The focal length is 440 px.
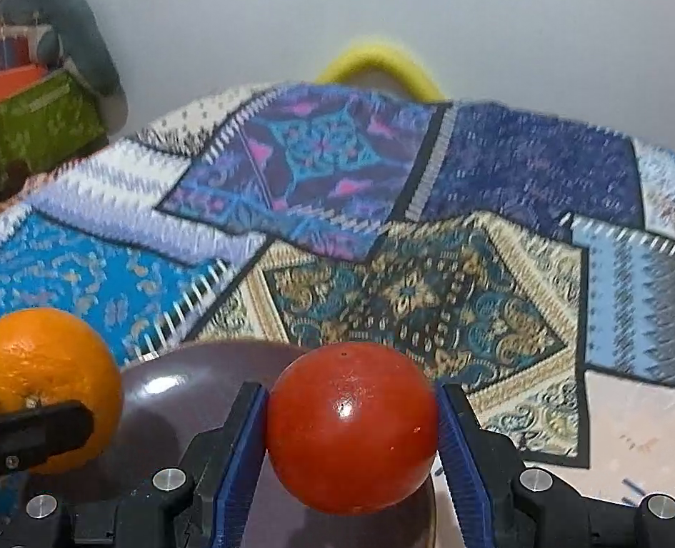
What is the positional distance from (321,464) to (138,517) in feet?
0.14

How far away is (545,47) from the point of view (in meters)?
0.94

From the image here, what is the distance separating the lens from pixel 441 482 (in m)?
0.18

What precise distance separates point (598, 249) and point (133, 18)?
145.6 centimetres

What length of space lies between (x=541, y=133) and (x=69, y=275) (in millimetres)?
445

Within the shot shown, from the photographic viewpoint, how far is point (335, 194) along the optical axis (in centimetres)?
38.7

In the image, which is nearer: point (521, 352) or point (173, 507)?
point (173, 507)

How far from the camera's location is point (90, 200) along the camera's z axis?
379 mm

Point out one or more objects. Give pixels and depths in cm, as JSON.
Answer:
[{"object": "red tomato", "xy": [352, 426], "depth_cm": 9.6}, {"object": "green box", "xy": [26, 130], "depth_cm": 107.0}, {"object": "patchwork bedspread", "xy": [432, 301], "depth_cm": 26.6}]

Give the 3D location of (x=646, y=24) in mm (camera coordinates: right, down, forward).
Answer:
(782, -651, 790)

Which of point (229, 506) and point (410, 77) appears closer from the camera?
point (229, 506)

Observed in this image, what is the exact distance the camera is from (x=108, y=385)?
0.478 ft

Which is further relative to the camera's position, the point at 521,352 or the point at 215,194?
the point at 215,194

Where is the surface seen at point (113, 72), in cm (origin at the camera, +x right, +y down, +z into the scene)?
(-75.2, -68.3, 123.9)

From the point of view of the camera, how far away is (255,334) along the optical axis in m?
0.27

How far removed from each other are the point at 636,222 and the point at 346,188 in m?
0.26

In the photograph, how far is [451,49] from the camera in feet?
3.35

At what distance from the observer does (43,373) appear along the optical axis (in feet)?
0.42
